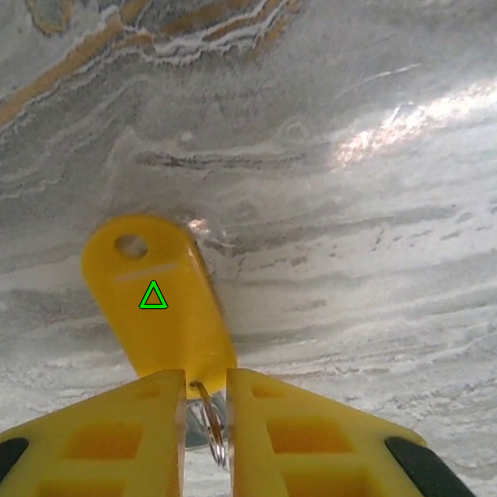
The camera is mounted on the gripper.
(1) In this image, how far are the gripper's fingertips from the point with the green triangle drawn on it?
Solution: approx. 25 mm
